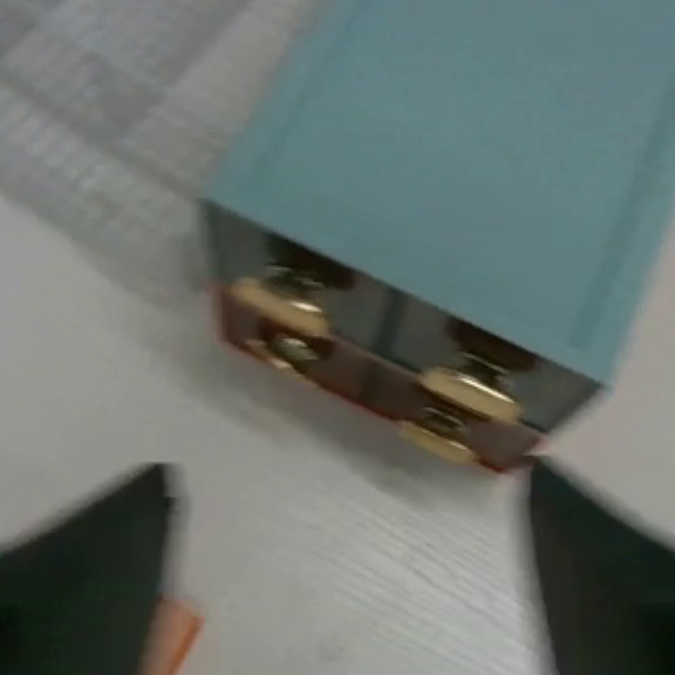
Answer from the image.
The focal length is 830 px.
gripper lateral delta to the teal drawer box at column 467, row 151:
right 41 mm
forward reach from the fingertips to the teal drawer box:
188 mm
